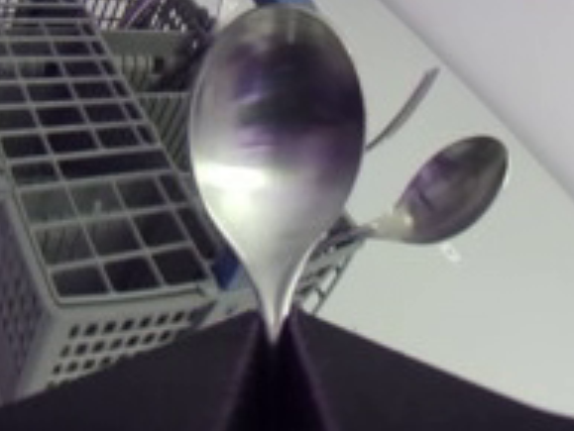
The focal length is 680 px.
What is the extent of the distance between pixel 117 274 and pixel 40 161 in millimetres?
53

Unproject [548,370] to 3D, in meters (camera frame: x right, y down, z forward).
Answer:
(0.205, 0.125, 0.496)

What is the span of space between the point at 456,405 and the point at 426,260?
1.531 ft

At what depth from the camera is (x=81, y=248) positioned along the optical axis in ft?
0.756

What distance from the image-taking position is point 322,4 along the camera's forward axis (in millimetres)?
749

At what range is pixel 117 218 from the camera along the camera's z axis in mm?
237

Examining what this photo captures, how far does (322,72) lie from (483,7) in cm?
73.5

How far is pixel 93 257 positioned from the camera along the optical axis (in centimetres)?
22.1

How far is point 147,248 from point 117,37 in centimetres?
13.8

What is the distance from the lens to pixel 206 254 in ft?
0.818

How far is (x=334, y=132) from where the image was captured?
0.104 m

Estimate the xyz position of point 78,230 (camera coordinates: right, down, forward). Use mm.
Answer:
(-73, 6, 229)

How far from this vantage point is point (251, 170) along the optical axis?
105 millimetres

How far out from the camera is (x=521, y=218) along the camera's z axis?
2.079 ft

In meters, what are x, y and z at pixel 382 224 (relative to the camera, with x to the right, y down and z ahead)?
(0.042, 0.004, 0.299)

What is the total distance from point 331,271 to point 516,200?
0.407 m

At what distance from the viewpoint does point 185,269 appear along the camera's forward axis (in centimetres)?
24.4
